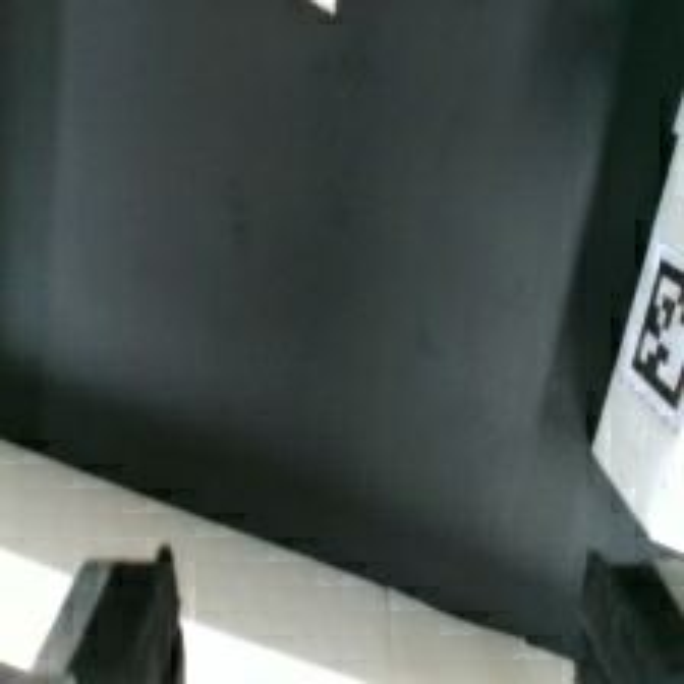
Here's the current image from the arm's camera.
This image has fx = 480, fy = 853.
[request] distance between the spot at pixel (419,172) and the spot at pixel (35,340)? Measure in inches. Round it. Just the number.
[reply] 5
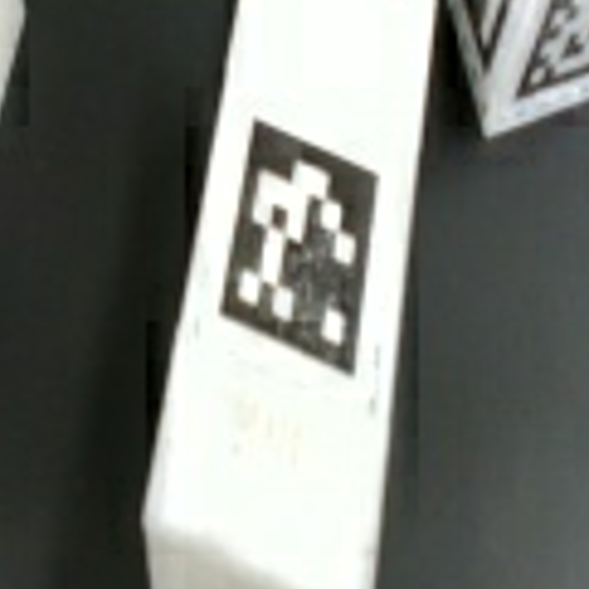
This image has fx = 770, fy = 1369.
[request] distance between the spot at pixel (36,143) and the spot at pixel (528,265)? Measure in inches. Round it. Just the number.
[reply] 4
